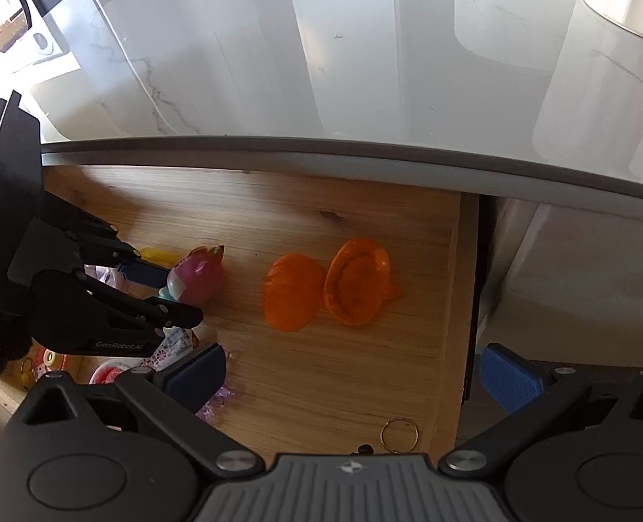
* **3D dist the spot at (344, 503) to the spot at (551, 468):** 33 millimetres
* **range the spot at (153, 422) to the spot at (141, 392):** 12 millimetres
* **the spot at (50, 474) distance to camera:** 44 millimetres
